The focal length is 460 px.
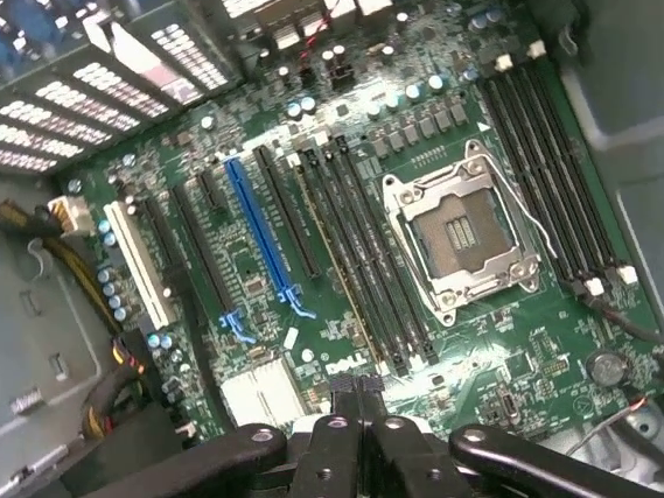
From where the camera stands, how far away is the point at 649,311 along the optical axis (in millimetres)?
287

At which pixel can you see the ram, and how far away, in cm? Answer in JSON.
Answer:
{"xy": [349, 285], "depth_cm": 29.4}

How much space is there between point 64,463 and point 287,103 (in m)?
0.233

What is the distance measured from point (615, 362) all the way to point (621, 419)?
0.048 meters

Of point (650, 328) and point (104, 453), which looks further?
point (650, 328)

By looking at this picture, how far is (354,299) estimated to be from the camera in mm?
295

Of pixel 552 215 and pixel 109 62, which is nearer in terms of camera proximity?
pixel 109 62

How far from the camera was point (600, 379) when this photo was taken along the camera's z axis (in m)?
0.284

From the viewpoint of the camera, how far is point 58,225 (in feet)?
0.871

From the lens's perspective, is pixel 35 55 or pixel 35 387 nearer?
pixel 35 55

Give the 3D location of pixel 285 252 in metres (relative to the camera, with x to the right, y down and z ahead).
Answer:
(-0.031, 0.002, 0.300)

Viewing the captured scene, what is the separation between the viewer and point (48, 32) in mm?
184

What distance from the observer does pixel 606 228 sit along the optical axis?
28.6 centimetres

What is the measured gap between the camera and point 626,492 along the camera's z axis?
7.9cm

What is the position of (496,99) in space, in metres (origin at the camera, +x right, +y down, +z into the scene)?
(0.102, -0.092, 0.284)

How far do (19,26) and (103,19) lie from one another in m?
0.031

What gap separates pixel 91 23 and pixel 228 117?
0.371 ft

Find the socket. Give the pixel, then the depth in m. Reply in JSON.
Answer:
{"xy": [462, 235], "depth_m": 0.290}

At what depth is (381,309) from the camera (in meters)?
0.294
